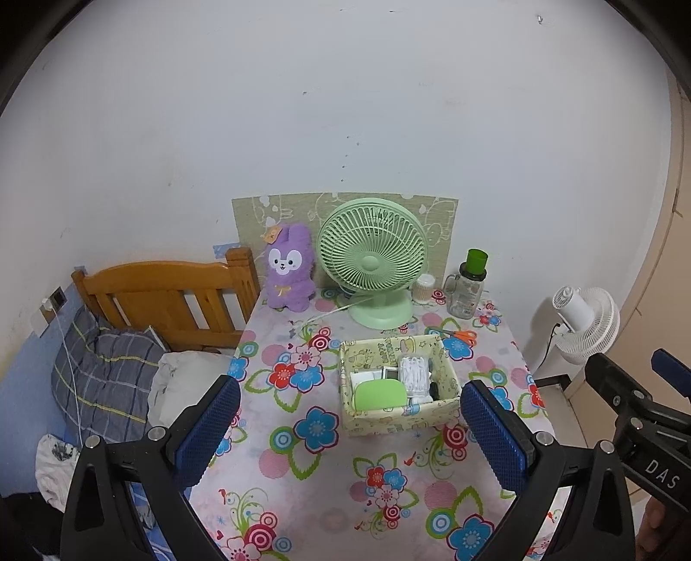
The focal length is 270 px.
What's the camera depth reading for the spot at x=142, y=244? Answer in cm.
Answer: approximately 68.2 cm
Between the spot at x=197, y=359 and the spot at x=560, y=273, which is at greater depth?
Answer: the spot at x=560, y=273
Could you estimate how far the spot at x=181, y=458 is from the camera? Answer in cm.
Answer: approximately 6.1 cm
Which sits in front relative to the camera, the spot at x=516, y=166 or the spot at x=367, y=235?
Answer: the spot at x=367, y=235
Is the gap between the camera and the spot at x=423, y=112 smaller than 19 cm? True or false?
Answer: false
